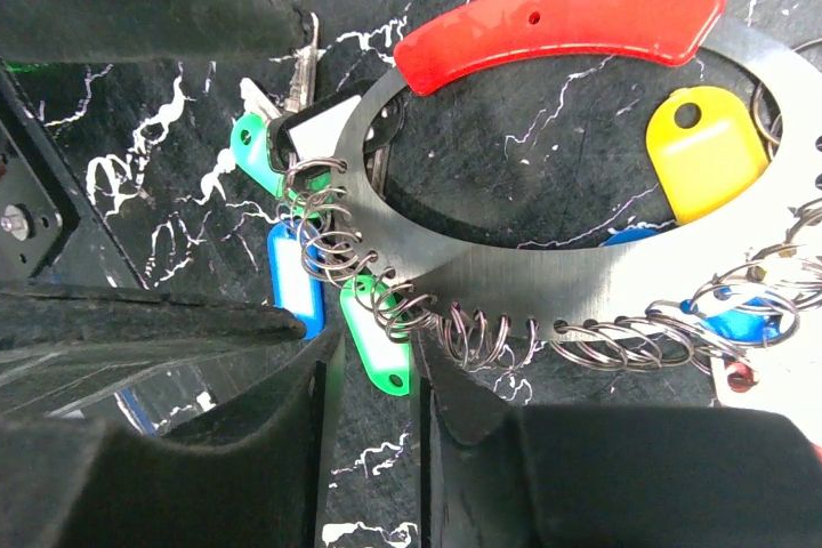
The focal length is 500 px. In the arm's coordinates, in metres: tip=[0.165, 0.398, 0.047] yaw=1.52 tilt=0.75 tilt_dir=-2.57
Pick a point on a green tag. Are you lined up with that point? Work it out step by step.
Green tag: pixel (386, 356)
Spot straight below the gripper: (404, 315)
Gap right in the picture ≈ -0.011 m
Gap up in the picture ≈ -0.020 m
Picture right, in the arm's axes = (cos(yaw), sin(yaw)) = (cos(1.52), sin(1.52)) = (0.051, 0.999)
Picture up, in the arm's axes = (-sin(yaw), cos(yaw)) = (-0.999, 0.051)
Move = gap right * picture right + gap up * picture up = -0.011 * (0.051, 0.999) + (-0.020) * (-0.999, 0.051) = (0.019, -0.012) m
Target = tip + move = (0.165, 0.398) + (0.019, -0.012) = (0.184, 0.386) m
Length of the move = sqrt(0.019^2 + (-0.012)^2) = 0.022 m
Lined up (within 0.02 m)? 0.022 >= 0.02, so no
